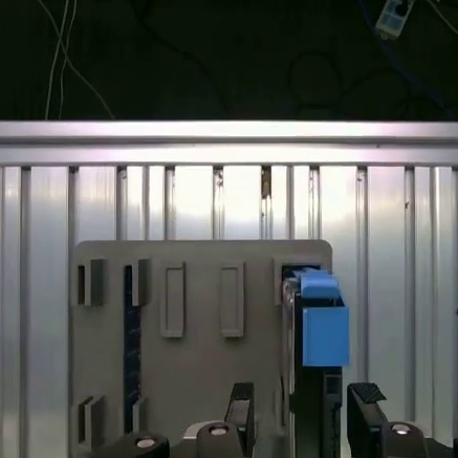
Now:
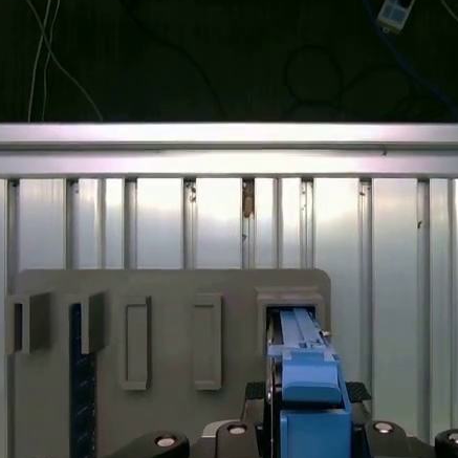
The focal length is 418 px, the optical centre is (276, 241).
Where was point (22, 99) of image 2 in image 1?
[40, 100]
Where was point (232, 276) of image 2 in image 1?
[252, 245]
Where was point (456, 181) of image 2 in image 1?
[436, 169]
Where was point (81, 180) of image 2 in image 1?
[129, 168]
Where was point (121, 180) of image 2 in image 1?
[161, 168]
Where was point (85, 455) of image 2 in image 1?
[134, 389]
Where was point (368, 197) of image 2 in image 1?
[364, 182]
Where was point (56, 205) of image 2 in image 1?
[108, 188]
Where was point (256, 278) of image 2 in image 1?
[272, 247]
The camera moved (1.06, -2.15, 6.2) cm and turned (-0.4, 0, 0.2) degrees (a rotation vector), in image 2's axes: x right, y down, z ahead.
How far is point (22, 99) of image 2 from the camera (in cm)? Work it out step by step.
Same point in image 1: (40, 100)
Lens distortion: small
Corrected for the turn = (40, 100) rotated by (0.4, 0, -0.2) degrees = (39, 98)
Shift in x = 39 − 22 = 17 px
Pixels from centre = 39 − 276 = -237 px
Depth = (focal length × move right − pixels from centre × move ahead) ÷ shift = (418 × 1.06 − (-237) × 6.2) ÷ 17 = (443.08 − (-1469.4)) ÷ 17 = 1912.48 ÷ 17 = 112.5 cm
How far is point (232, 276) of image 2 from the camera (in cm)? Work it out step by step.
Same point in image 1: (252, 245)
Lens distortion: small
Corrected for the turn = (252, 245) rotated by (0.4, 0, -0.2) degrees = (252, 242)
Shift in y = 242 − 276 = -34 px
Pixels from centre = 242 − 241 = 1 px
Depth = (focal length × move down − pixels from centre × move ahead) ÷ shift = (418 × (-2.15) − 1 × 6.2) ÷ (-34) = (-898.7 − 6.2) ÷ (-34) = -904.9 ÷ (-34) = 26.6 cm
